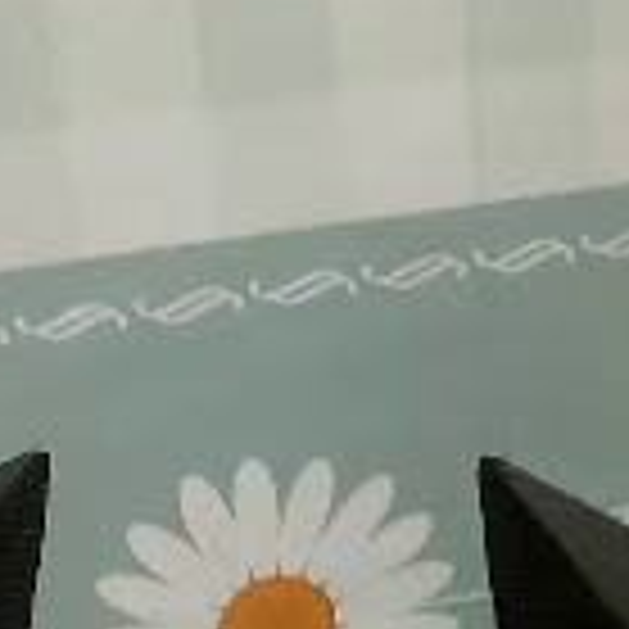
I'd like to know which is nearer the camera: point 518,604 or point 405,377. Should be point 518,604.
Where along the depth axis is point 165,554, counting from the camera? Maybe 342 mm.
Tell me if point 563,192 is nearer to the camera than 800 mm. Yes.
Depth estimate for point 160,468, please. Approximately 337 mm.
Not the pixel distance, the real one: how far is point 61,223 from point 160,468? The distance is about 82 mm.
